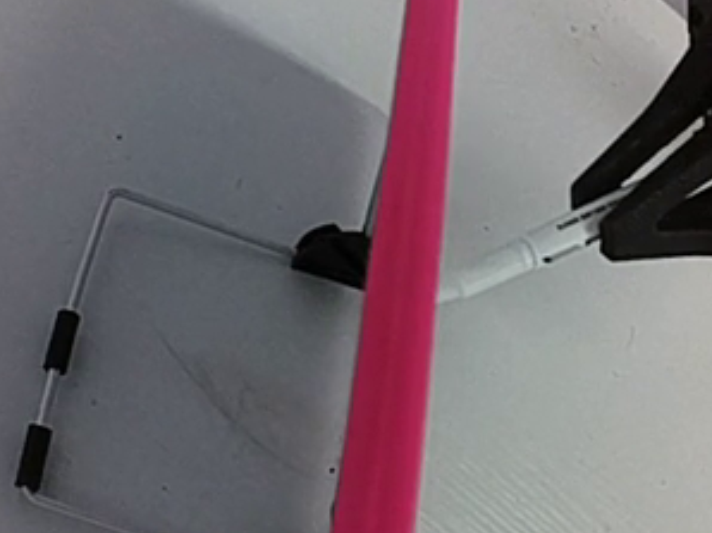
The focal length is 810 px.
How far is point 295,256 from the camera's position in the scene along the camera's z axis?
1.318 feet

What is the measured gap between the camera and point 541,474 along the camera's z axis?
39.9 cm

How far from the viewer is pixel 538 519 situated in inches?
15.20

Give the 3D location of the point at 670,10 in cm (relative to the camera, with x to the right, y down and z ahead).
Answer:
(29.7, -24.2, 70.6)

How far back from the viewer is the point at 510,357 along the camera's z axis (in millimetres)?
429

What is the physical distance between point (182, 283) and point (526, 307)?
19.2 cm

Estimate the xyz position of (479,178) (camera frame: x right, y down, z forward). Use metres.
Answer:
(0.074, -0.053, 0.486)

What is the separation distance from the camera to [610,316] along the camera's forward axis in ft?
1.550

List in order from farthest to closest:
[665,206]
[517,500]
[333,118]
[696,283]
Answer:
[696,283], [333,118], [517,500], [665,206]

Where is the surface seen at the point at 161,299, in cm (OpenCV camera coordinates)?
(-9.0, 1.5, 36.8)

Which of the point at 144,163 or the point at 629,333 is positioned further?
the point at 629,333

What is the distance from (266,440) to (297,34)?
260 mm

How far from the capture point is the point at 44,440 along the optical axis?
306 millimetres

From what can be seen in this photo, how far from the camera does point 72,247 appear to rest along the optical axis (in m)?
0.364

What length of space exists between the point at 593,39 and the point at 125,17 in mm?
370

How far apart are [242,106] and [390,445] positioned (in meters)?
0.401

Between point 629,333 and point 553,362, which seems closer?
point 553,362

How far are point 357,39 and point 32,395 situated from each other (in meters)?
0.305

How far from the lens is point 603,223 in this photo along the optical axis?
20.1cm

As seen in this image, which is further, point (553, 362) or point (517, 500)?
point (553, 362)

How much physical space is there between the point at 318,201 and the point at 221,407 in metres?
0.130

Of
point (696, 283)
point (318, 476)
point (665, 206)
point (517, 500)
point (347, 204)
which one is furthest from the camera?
point (696, 283)

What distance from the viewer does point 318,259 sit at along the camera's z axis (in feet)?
1.314
